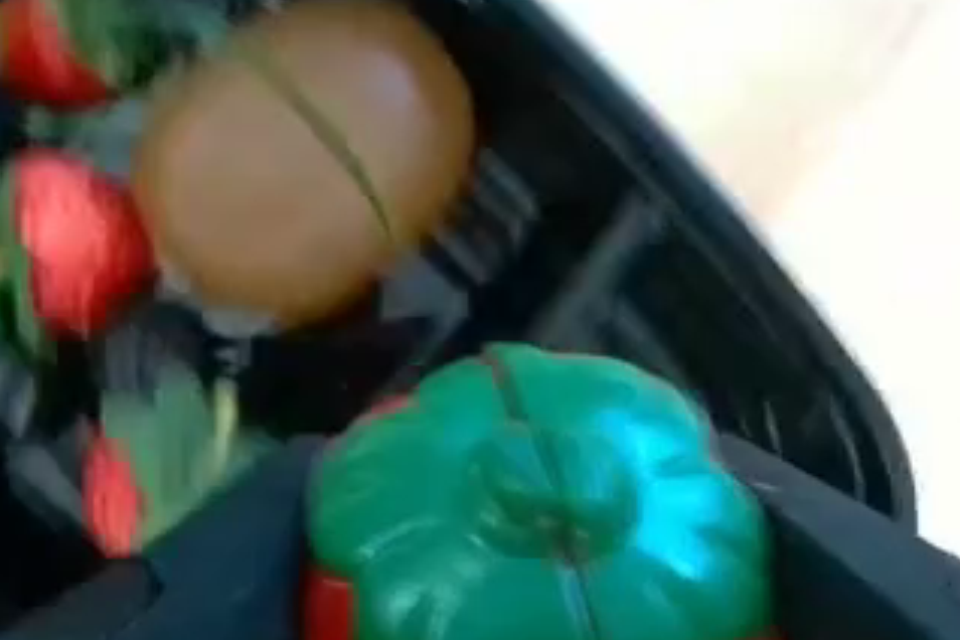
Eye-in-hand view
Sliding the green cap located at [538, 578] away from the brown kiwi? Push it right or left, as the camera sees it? right
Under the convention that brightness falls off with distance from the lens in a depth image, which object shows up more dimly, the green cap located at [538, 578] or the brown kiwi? the brown kiwi
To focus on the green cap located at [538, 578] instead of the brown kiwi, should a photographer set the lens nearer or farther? nearer
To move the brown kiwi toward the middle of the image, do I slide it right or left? right
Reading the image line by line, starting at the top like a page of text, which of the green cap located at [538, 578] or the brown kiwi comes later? the green cap
